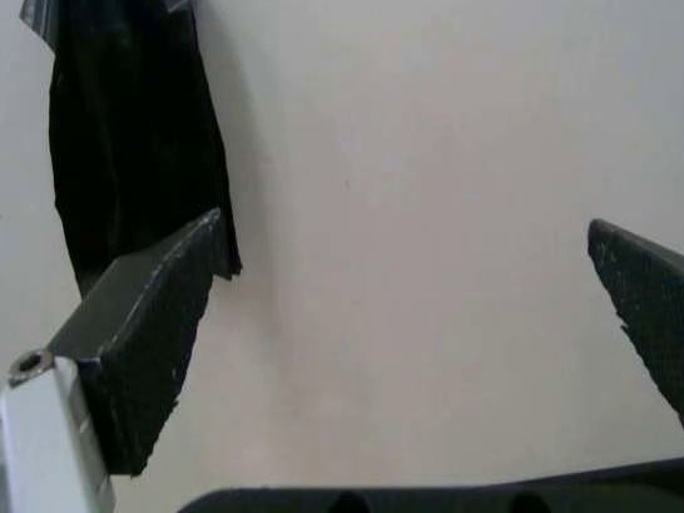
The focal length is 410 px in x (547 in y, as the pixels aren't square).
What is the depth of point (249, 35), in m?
0.483
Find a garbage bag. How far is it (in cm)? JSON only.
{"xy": [139, 167], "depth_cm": 47.6}
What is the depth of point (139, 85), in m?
0.447
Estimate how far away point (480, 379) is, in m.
0.563
